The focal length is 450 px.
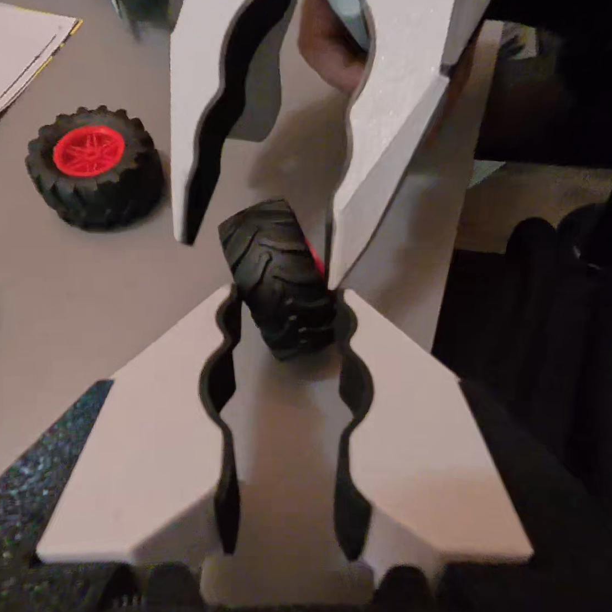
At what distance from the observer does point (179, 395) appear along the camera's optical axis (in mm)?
89

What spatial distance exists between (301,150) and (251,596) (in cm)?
20.0

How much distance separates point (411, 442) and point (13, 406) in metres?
0.16

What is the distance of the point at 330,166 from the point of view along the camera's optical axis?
9.09 inches

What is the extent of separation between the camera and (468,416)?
3.40 inches

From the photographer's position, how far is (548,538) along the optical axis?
64 millimetres

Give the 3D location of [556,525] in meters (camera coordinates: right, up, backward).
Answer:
(0.037, -0.033, -0.066)

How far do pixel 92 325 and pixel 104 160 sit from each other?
0.08m

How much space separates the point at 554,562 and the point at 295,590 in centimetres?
10.3

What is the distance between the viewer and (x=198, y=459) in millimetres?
75

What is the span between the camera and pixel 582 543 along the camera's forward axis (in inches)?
2.51

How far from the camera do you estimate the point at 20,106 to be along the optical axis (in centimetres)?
24.8

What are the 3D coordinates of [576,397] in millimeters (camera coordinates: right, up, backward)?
(134, -47, -225)

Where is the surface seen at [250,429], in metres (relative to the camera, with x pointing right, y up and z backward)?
(-0.021, -0.047, -0.164)

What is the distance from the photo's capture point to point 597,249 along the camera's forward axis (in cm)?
39.8

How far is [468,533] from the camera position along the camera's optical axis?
6.4 cm
